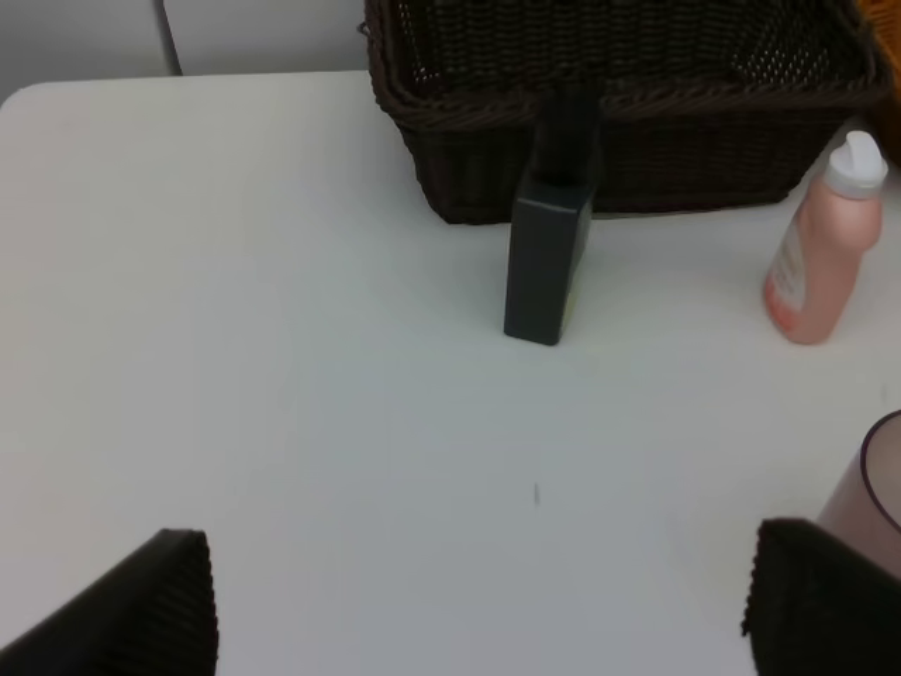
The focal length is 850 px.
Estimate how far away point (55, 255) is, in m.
0.527
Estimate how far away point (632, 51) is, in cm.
63.0
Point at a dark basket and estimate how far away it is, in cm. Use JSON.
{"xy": [727, 95], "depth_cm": 47.1}
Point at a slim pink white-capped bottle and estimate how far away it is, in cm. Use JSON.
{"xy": [836, 224], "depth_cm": 42.5}
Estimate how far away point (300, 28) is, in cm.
65.7
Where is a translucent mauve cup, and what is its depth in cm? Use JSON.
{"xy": [862, 514], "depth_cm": 32.9}
